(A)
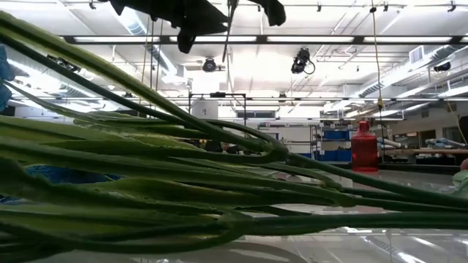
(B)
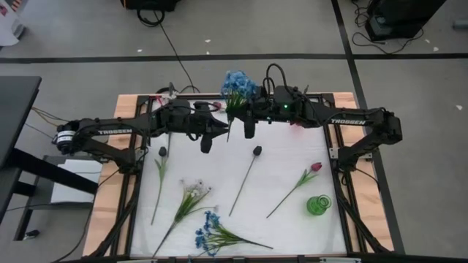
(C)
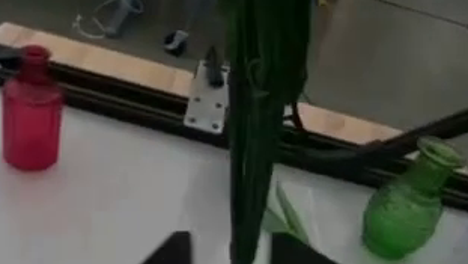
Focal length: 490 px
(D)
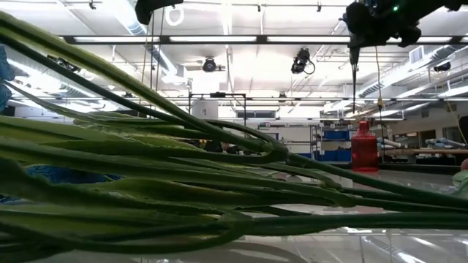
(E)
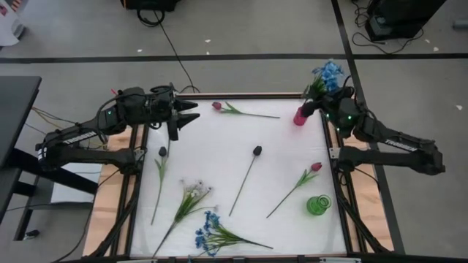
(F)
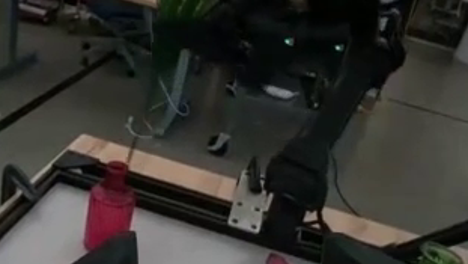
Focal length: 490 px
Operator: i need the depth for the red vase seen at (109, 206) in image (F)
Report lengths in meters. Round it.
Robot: 0.59
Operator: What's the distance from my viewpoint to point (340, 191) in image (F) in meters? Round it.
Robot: 2.85
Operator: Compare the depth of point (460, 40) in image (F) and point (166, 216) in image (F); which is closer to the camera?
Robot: point (166, 216) in image (F)
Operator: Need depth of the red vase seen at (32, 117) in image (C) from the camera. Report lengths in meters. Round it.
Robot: 0.46
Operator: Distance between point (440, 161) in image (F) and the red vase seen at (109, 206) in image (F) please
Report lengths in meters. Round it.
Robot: 3.45
